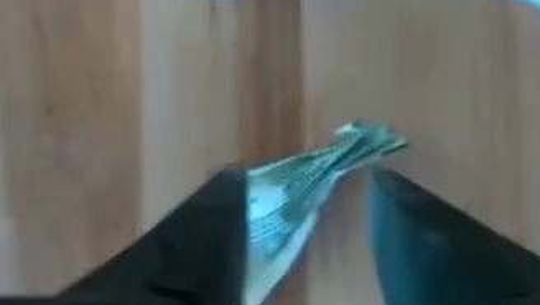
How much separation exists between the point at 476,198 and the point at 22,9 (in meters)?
0.136

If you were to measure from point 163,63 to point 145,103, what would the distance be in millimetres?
12

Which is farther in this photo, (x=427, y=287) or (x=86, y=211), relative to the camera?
(x=86, y=211)

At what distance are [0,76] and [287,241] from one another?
91mm

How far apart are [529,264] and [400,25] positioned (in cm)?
8.8

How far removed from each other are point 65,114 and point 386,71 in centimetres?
8.9

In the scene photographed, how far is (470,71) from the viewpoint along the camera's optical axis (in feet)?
0.471

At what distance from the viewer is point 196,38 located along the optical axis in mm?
145

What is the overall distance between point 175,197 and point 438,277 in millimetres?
85

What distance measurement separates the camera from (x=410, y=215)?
3.42 inches

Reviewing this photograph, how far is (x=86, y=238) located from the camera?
0.148 m

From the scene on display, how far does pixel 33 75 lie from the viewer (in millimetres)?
146

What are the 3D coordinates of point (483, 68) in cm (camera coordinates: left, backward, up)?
(-5.8, -14.3, 2.3)

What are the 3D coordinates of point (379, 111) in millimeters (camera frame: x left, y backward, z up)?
(-30, -145, 11)

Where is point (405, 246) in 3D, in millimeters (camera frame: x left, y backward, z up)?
(-22, -90, -15)

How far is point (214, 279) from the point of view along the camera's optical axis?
71mm

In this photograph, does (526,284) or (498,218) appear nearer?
(526,284)

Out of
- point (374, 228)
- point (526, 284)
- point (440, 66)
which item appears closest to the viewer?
point (526, 284)

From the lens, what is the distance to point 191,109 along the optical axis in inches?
5.74

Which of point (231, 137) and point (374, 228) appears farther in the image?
point (231, 137)

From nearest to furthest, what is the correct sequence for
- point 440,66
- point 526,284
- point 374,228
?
point 526,284 < point 374,228 < point 440,66

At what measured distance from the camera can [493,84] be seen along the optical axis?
0.144 metres

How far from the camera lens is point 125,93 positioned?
0.146m
